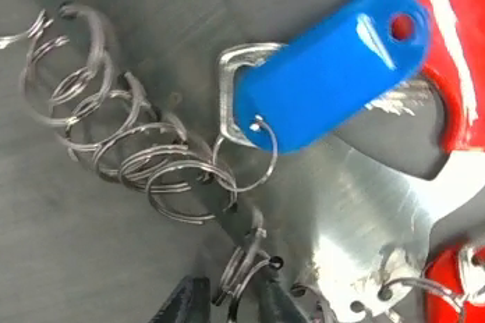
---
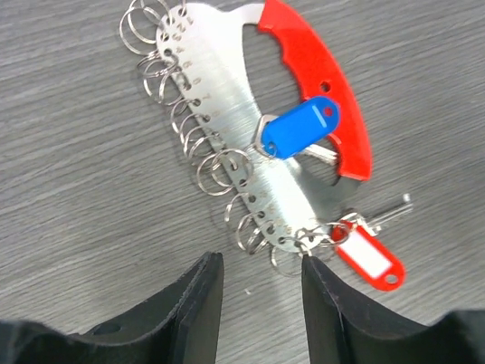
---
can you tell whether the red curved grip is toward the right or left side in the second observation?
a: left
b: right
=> b: right
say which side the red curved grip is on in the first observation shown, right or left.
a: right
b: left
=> a: right
